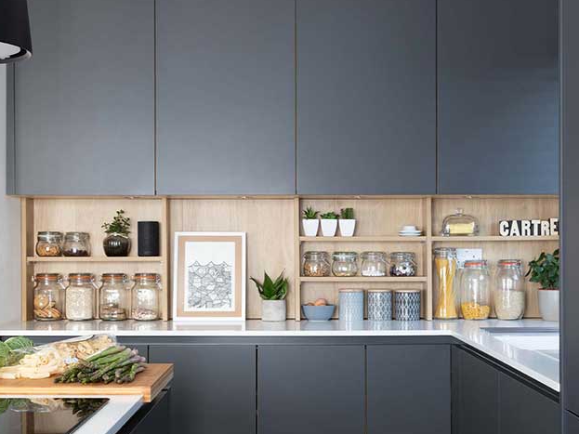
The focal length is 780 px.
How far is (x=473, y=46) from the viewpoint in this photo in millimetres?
3812

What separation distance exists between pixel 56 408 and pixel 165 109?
7.16 ft

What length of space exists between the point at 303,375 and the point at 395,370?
1.42 ft

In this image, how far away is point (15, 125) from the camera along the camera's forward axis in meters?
3.82

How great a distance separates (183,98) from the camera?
382 centimetres

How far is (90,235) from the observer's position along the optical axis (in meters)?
4.20

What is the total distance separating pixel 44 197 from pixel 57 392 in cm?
221

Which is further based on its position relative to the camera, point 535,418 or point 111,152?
point 111,152

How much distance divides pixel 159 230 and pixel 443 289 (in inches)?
60.0

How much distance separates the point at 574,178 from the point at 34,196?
110 inches

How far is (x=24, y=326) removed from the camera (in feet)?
12.5

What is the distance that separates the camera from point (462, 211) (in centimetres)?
420

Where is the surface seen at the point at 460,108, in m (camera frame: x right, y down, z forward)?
(0.84, -0.54, 3.81)

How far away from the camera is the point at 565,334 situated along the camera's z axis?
1.99 m

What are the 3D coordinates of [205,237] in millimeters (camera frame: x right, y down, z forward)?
(-447, 109, 4159)

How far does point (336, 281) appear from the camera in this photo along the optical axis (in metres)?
4.04

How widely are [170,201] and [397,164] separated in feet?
4.08

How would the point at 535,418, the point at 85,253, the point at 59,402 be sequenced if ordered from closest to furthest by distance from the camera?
the point at 59,402 < the point at 535,418 < the point at 85,253

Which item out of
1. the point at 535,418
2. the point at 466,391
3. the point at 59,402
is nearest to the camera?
the point at 59,402

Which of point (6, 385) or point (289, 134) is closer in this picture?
point (6, 385)

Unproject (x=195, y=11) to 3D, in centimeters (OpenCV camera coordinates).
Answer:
(-46, -101, 382)

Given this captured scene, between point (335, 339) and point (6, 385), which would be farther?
point (335, 339)

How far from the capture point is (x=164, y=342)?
361 cm
